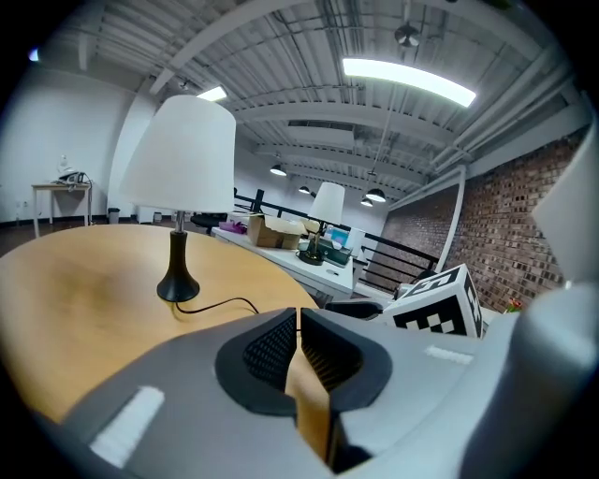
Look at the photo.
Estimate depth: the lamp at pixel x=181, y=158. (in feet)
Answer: 0.4
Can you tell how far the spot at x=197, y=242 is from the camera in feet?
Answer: 1.8
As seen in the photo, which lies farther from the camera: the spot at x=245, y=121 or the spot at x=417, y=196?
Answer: spot at x=417, y=196
